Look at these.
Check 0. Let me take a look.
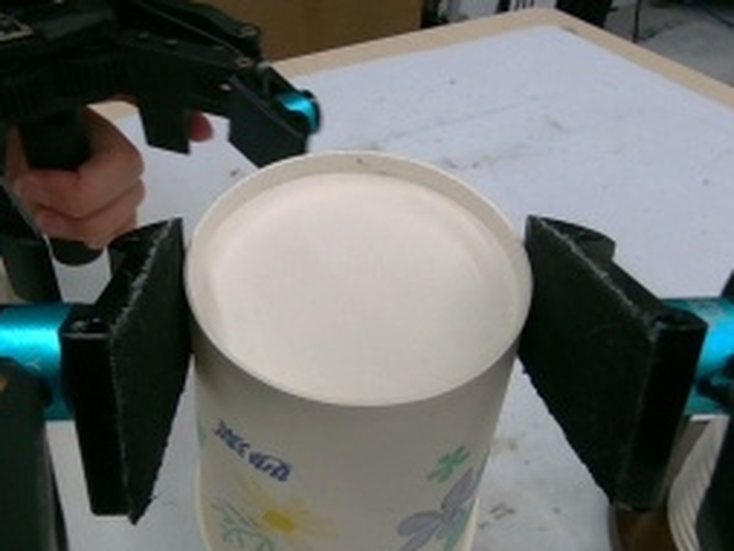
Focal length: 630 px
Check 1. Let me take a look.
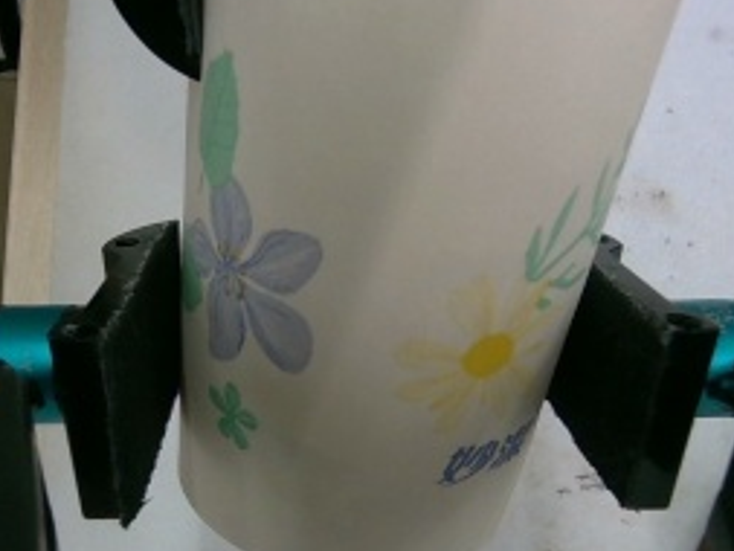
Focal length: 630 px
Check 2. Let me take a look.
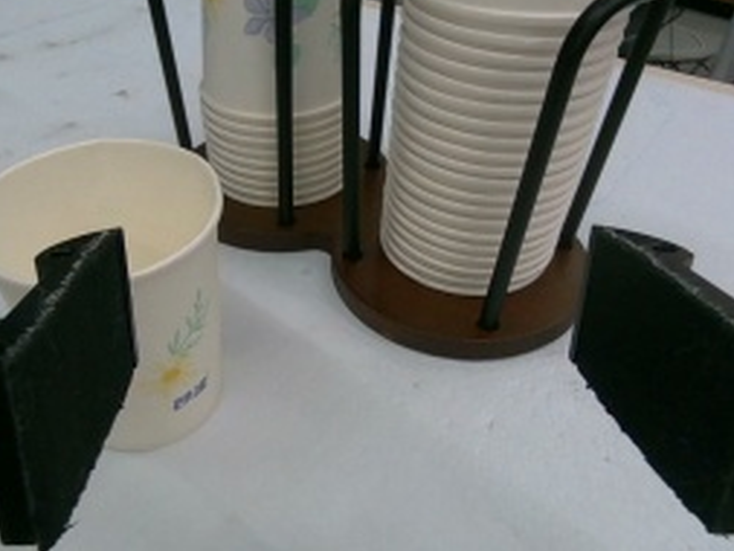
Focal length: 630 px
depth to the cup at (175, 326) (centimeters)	17.3
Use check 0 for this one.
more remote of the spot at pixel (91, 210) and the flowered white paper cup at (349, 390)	spot at pixel (91, 210)
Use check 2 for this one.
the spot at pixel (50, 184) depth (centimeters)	19.3
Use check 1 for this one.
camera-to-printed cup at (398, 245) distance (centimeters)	5.7
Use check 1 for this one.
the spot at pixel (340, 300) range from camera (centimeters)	5.9
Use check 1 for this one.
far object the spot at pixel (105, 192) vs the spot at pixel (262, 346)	spot at pixel (105, 192)
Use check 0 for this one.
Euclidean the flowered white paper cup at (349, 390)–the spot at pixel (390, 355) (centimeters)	0.8
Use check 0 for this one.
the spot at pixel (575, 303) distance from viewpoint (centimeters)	8.8
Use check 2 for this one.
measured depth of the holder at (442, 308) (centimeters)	24.3
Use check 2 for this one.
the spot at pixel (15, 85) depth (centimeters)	41.6
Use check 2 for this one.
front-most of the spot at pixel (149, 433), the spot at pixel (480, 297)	spot at pixel (149, 433)
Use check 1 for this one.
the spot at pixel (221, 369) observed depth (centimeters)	6.8
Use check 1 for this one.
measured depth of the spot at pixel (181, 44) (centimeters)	6.7
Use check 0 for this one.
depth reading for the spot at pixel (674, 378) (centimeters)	7.4
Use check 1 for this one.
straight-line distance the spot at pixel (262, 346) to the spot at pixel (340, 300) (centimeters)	1.0
